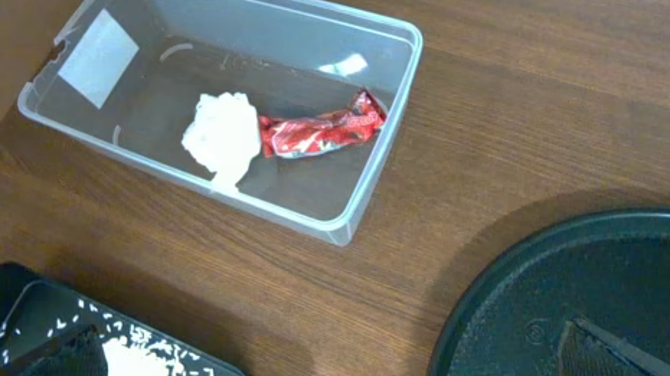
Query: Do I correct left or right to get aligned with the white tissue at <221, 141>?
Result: Should be left.
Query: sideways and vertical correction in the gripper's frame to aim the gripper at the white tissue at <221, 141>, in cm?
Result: It's 10.9 cm left and 8.9 cm down.
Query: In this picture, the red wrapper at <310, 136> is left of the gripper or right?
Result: It's left for the red wrapper at <310, 136>.
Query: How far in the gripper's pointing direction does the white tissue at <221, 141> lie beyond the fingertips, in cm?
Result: The white tissue at <221, 141>: 34.4 cm.
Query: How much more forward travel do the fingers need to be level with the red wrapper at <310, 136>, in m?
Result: 0.335 m.
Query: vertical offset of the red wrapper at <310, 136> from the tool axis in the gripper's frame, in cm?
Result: It's 8.0 cm down.
